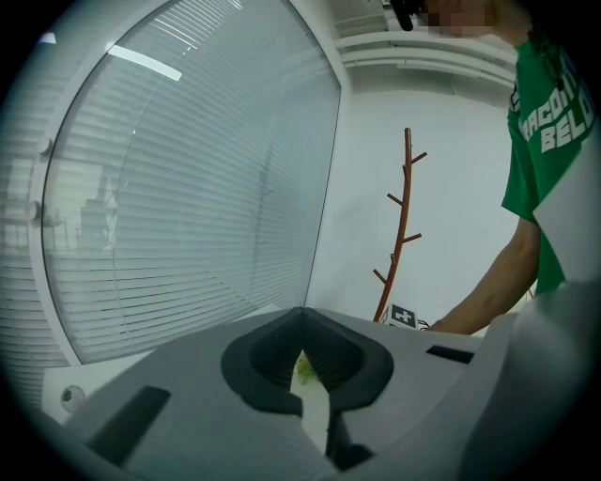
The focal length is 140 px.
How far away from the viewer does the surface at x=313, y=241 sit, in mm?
897

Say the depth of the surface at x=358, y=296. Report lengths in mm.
871

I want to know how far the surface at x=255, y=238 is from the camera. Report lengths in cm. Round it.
49

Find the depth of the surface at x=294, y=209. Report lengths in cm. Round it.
67

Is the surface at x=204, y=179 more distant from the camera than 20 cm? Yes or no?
Yes.

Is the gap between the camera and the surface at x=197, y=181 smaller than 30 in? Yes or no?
Yes.

